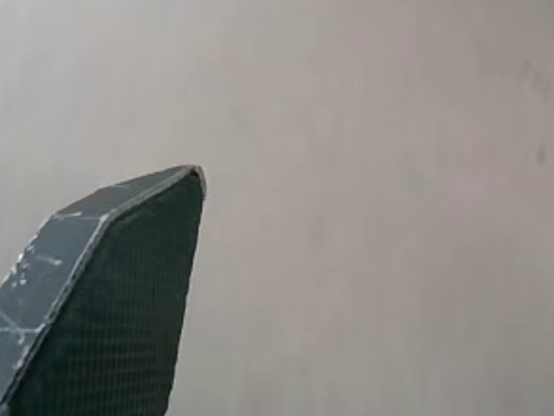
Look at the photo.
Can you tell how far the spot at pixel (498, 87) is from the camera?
6.7 in.
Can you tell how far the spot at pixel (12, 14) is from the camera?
6.6 in.
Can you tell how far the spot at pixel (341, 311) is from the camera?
5.3 in.
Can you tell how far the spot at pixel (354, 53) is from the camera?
6.7 in.
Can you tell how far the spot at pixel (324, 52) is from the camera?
6.7 in.
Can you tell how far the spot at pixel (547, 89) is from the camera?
6.7 in.
